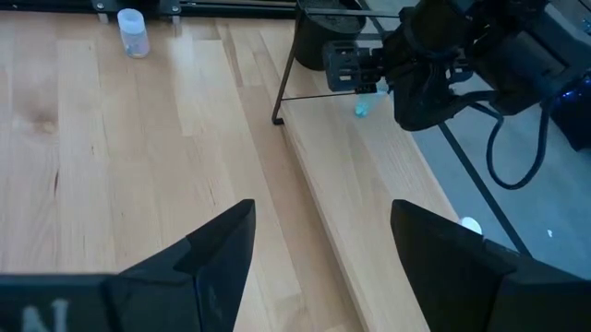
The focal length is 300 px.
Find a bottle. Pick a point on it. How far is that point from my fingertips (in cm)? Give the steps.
Where the fingertips would meet: at (323, 215), depth ≈ 10.9 cm
Bottle: at (130, 17), depth ≈ 40.9 cm
Ahead = object depth - fingertip depth = 40.9 - 10.9 = 30.0 cm
Right of the fingertips ≈ -23.6 cm
Down from the fingertips ≈ -22.1 cm
Total distance = √(ahead² + right² + down²) = √(30.0² + (-23.6)² + (-22.1)²) = 44.1 cm
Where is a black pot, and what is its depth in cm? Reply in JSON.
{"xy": [315, 33], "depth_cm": 47.1}
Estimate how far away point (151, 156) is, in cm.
38.6
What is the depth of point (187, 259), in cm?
6.4
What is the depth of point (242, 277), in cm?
9.3
